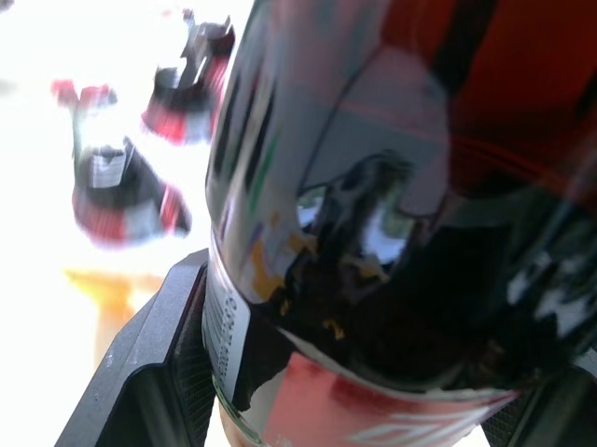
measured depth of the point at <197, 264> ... 0.075 metres
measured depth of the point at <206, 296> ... 0.069 metres
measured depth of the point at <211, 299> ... 0.064 metres
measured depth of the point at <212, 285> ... 0.063 metres
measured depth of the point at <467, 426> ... 0.062 metres
